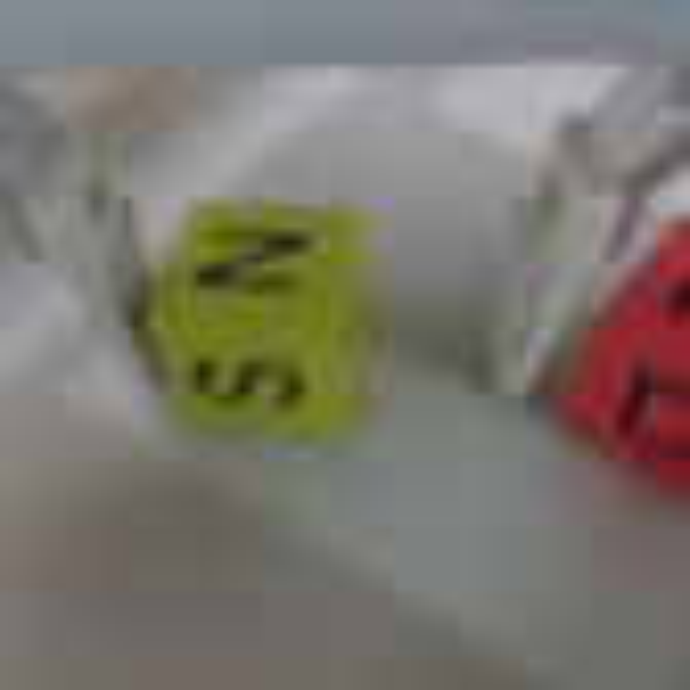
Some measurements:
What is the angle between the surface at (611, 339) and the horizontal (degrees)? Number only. 85
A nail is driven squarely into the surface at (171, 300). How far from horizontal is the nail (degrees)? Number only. 85
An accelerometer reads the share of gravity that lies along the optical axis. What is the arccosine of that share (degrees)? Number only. 37
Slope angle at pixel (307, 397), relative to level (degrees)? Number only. 84
